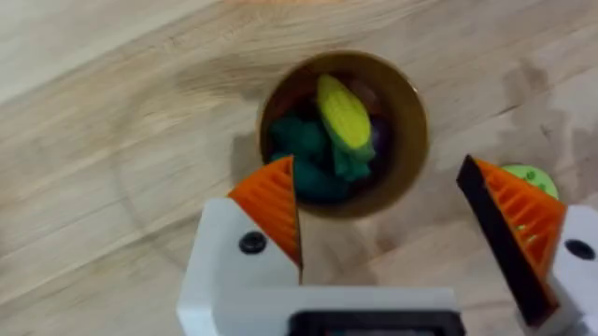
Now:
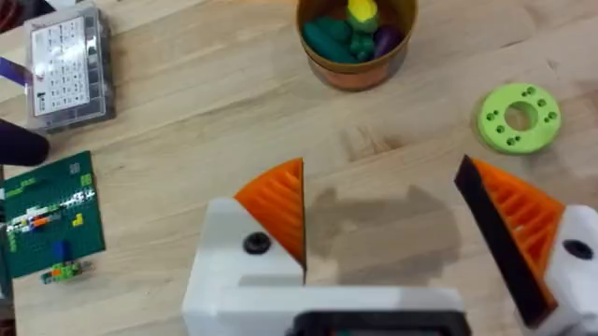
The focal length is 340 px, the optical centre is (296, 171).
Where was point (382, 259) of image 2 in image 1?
out of view
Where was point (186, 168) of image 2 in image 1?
out of view
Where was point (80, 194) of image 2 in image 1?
out of view
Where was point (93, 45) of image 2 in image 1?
out of view
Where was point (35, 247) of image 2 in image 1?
out of view
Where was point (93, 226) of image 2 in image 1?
out of view
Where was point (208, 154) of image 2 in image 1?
out of view
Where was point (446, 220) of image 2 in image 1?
out of view
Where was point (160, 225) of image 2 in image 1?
out of view
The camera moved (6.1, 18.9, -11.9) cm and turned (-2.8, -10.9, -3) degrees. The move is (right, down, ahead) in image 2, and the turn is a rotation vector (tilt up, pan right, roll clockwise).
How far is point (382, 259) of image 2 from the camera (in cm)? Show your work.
Same point in image 1: out of view, so can't triangulate
Estimated depth ≈ 37.5 cm
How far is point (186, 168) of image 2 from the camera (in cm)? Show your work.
Same point in image 1: out of view, so can't triangulate
Estimated depth ≈ 42.8 cm
